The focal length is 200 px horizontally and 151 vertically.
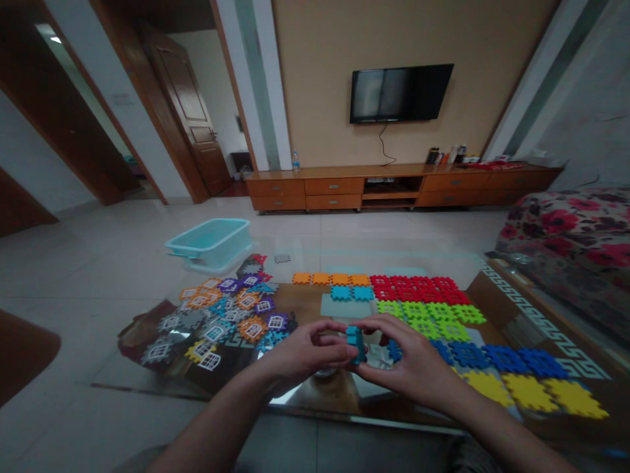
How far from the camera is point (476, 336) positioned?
0.73m

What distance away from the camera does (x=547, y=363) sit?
37.4cm

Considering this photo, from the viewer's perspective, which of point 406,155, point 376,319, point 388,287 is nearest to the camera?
point 376,319

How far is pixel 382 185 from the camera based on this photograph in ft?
6.49

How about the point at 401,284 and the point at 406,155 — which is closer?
the point at 401,284

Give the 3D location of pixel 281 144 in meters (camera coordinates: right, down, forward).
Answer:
(-0.310, -1.102, 1.841)

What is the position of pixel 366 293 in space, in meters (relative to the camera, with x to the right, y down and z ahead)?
(0.134, 0.200, 0.543)

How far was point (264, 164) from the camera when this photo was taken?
2.00 m

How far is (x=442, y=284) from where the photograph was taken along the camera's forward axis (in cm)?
56.3

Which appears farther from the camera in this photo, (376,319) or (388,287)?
(388,287)

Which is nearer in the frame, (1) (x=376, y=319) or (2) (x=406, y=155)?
(1) (x=376, y=319)

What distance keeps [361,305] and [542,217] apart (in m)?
1.02

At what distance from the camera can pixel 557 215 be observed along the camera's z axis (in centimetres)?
86.2

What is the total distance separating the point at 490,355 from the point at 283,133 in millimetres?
2120

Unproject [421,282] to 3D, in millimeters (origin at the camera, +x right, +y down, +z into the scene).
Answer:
(295, 171, 571)

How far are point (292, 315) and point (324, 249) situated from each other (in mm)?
1167

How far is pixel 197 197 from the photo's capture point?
254.1cm

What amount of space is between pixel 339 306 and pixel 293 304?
38.7 centimetres

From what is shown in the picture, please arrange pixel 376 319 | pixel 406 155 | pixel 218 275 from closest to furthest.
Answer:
pixel 376 319
pixel 218 275
pixel 406 155

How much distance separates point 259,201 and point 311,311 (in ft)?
4.96

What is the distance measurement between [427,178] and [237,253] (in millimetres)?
1747

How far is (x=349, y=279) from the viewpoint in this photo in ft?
1.94

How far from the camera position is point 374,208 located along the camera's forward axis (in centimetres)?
195.7
